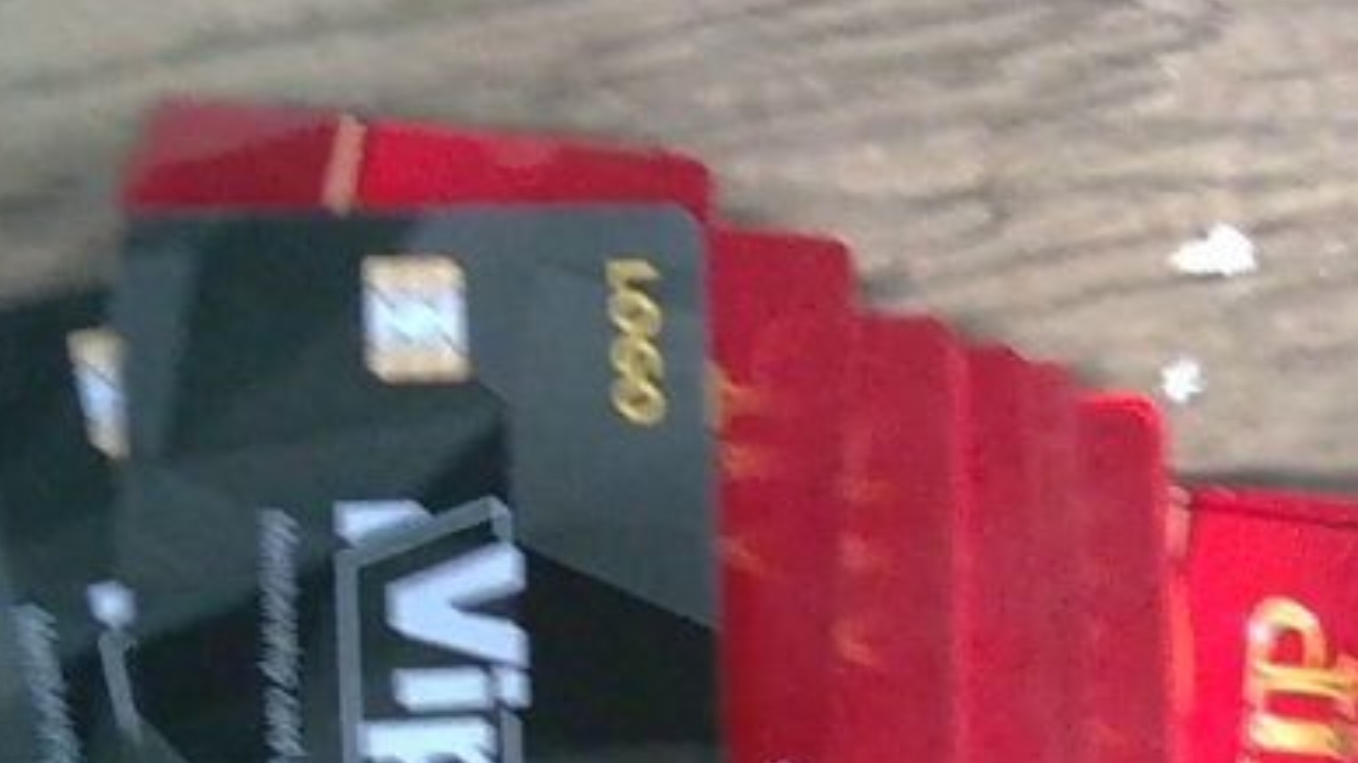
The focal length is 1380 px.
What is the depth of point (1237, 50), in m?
0.16
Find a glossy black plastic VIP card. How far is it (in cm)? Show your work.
Location: (414, 537)
Edge pixels: (139, 678), (716, 659)
Size in the image = √((716 - 139)² + (678 - 659)²) = 577 px
True size ≈ 5.2 cm
Depth = focal length · true size / size in the image = 1380 · 5.2 / 577 = 12.4 cm
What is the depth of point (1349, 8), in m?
0.17
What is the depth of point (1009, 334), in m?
0.15
